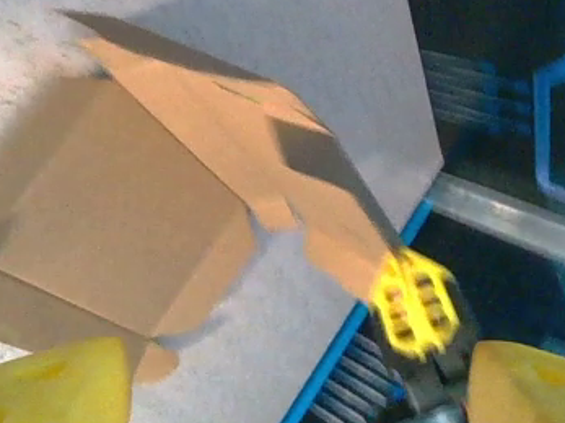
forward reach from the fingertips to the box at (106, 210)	12.2 in
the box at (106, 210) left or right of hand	left
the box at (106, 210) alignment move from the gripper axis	left: 5.4 in, down: 7.0 in
